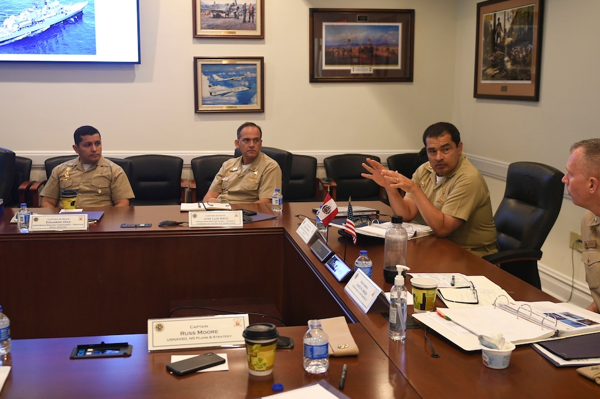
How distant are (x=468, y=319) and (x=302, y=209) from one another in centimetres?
188

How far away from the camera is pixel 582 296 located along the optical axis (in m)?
3.89

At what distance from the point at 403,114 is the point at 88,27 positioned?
272 centimetres

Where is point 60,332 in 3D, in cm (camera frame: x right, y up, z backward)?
(-115, -64, -298)

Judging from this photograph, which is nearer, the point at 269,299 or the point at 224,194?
the point at 269,299

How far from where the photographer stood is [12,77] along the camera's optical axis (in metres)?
4.86

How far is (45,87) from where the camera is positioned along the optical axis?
4911mm

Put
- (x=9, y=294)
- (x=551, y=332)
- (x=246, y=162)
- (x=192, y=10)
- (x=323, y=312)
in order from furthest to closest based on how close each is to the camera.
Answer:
(x=192, y=10) → (x=246, y=162) → (x=9, y=294) → (x=323, y=312) → (x=551, y=332)

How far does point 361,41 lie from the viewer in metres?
5.32

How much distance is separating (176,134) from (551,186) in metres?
3.19

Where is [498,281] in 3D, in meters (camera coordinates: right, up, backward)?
(0.69, -0.28, -2.16)

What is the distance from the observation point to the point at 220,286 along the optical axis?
308 cm

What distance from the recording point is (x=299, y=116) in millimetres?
5318

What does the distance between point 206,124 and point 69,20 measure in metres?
1.33

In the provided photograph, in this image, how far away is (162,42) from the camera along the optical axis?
16.4ft

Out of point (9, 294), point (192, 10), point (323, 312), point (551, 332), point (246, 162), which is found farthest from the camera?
point (192, 10)

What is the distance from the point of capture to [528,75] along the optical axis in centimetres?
435

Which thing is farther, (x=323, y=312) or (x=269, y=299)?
(x=269, y=299)

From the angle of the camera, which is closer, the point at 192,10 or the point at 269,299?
the point at 269,299

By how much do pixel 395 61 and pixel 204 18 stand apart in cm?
167

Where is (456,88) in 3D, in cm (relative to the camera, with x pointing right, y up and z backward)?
(140, 99, -554)

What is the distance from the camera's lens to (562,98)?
401 centimetres

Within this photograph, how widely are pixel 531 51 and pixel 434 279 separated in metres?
2.92
